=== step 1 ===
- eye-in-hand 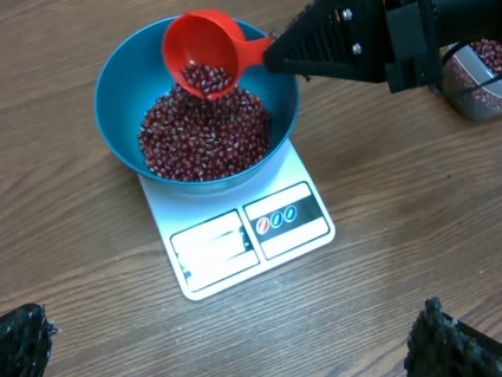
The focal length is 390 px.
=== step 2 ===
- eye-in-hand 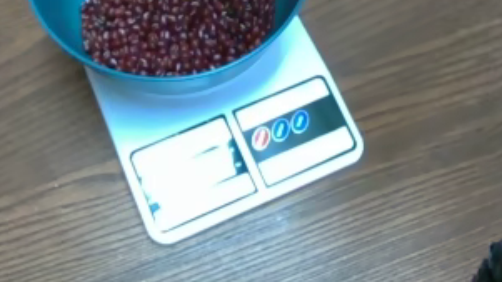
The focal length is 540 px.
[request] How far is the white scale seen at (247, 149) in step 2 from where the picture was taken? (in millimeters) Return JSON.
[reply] {"answer_mm": 357}
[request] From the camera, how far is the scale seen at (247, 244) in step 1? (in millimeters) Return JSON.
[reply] {"answer_mm": 352}
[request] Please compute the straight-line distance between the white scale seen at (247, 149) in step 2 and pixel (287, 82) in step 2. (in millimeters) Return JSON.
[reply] {"answer_mm": 54}
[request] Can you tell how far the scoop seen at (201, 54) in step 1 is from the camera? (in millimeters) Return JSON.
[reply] {"answer_mm": 294}
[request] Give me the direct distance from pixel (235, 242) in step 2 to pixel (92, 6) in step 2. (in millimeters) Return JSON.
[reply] {"answer_mm": 181}
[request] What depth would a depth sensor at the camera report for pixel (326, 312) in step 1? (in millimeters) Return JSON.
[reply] {"answer_mm": 348}
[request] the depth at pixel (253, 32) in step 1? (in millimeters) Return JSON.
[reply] {"answer_mm": 338}
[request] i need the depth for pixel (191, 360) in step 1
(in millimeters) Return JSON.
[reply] {"answer_mm": 327}
